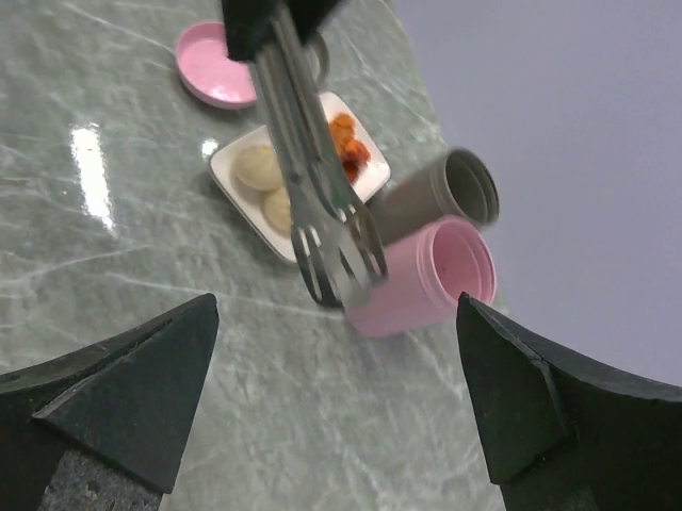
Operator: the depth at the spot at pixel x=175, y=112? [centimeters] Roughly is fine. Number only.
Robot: 47
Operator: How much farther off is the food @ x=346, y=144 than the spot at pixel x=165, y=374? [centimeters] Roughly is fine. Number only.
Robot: 44
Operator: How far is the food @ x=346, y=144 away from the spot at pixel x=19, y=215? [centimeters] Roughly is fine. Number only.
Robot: 36
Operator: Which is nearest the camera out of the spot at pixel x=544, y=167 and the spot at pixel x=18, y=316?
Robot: spot at pixel x=18, y=316
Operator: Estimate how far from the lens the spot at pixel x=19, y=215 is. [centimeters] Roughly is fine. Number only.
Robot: 35
